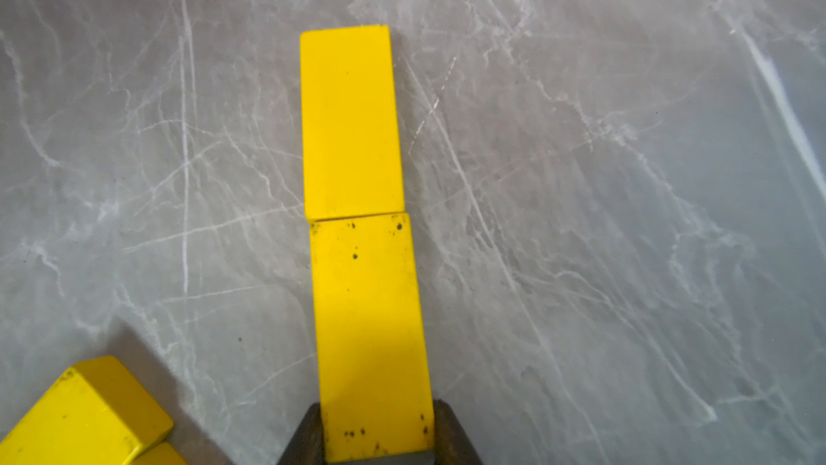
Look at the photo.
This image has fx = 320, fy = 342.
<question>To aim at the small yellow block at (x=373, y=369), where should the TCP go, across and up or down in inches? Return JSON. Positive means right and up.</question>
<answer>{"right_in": -0.1, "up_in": 0.7}</answer>
